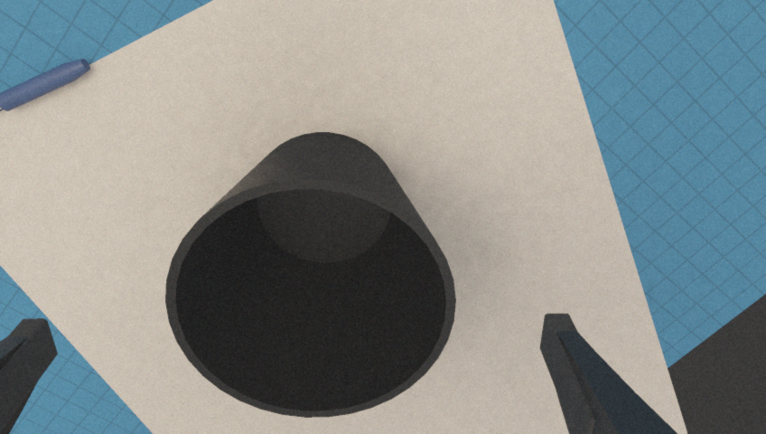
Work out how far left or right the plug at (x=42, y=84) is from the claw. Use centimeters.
10.5 centimeters left
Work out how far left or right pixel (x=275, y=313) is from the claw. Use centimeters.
2.3 centimeters left
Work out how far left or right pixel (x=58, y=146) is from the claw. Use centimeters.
10.9 centimeters left
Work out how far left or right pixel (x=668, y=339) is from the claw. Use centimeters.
15.9 centimeters right
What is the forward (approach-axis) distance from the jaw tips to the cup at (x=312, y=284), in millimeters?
111 millimeters
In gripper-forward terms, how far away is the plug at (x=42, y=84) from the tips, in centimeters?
11.9 centimeters
